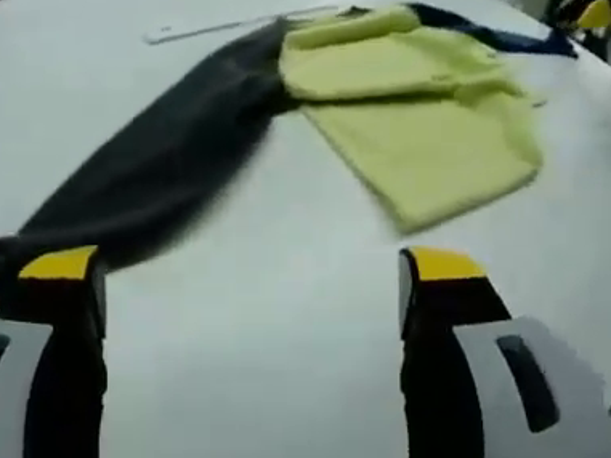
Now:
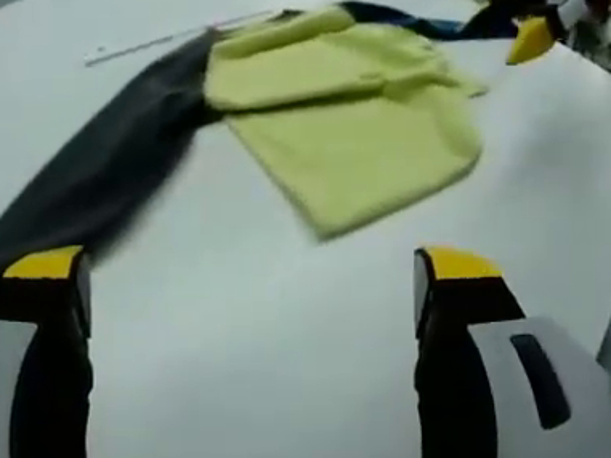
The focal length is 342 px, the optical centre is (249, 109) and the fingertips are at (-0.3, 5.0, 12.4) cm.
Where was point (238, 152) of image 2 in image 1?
[317, 142]
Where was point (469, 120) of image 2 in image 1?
[533, 129]
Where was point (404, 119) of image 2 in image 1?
[475, 122]
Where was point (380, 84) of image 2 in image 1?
[452, 86]
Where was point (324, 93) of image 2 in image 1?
[398, 91]
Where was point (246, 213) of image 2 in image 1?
[328, 203]
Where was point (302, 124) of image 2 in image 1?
[378, 119]
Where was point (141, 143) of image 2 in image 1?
[220, 123]
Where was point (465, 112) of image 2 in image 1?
[530, 121]
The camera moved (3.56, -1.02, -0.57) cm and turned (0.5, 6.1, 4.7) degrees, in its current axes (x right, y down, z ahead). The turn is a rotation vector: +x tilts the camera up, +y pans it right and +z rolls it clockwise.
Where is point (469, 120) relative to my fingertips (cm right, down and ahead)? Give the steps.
Same point in image 1: (533, 129)
Lens distortion: too large to triangulate
Estimated depth ≈ 26.0 cm
Right of the camera ≈ 19.7 cm
Down from the camera ≈ 1.1 cm
Offset = (right, down, depth) − fingertips = (19.7, 1.1, 26.0) − (-0.3, 5.0, 12.4) = (20.0, -3.9, 13.6) cm
Between the fingers? no
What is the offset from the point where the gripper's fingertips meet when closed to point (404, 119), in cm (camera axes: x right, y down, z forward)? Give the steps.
Same point in image 1: (475, 122)
Lens distortion: too large to triangulate
Estimated depth ≈ 28.9 cm
Right of the camera ≈ 14.2 cm
Down from the camera ≈ 0.9 cm
Offset = (right, down, depth) − fingertips = (14.2, 0.9, 28.9) − (-0.3, 5.0, 12.4) = (14.5, -4.1, 16.5) cm
Between the fingers? no
